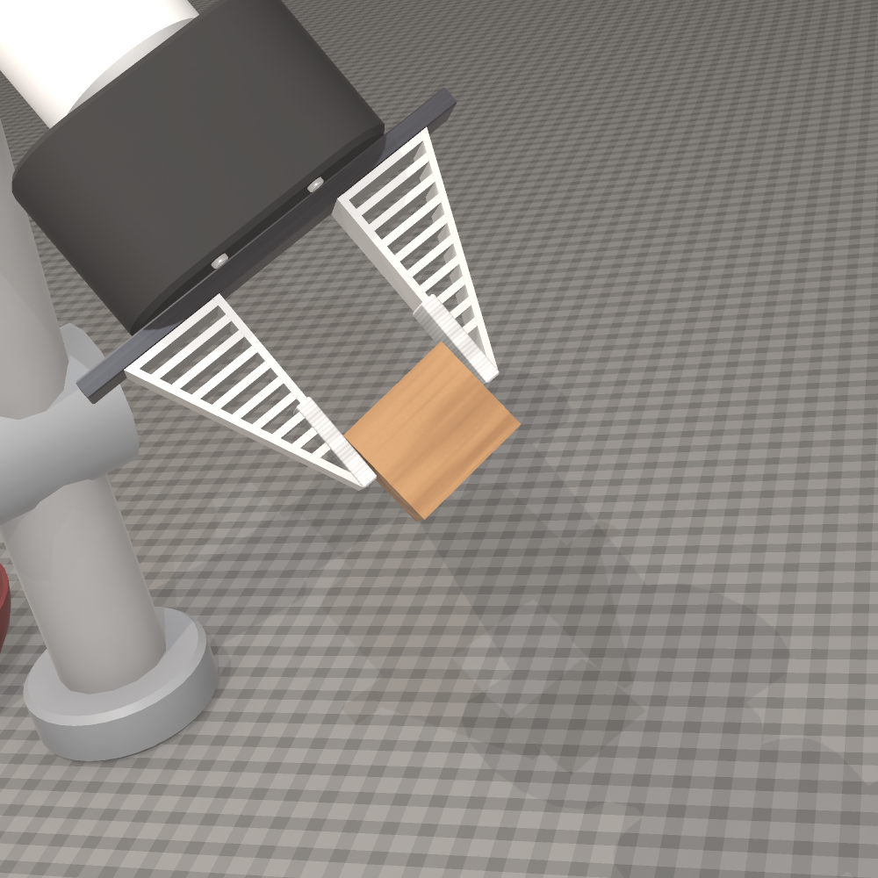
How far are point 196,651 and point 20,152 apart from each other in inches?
58.88

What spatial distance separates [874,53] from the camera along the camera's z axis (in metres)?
1.776

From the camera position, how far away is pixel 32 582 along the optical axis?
849 millimetres

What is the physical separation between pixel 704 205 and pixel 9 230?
87.6 cm

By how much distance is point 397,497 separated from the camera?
424 mm

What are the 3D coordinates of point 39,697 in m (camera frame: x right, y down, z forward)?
(-0.240, 0.155, 0.889)

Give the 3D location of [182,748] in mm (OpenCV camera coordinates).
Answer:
(-152, 183, 875)

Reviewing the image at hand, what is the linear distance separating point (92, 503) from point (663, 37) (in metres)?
1.427

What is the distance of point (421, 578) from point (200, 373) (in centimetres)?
58.3

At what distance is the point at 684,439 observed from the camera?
107.1cm

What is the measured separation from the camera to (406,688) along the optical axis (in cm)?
88.2

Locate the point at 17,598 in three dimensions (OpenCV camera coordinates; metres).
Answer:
(-0.303, 0.115, 1.066)

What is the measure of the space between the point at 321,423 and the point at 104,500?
1.523 ft

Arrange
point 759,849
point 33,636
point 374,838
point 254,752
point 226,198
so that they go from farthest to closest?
point 33,636 > point 254,752 > point 374,838 > point 759,849 > point 226,198

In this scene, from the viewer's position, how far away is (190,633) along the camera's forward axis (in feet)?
3.007

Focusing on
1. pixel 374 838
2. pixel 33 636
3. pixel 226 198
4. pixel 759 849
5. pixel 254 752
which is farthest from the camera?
pixel 33 636

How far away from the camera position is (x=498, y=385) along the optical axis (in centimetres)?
120.7

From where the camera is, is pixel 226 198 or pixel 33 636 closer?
pixel 226 198

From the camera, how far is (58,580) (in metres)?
0.843

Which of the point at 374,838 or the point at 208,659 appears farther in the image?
the point at 208,659

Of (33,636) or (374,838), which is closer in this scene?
(374,838)

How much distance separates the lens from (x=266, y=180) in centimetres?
39.9

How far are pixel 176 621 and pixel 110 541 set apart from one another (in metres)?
0.101
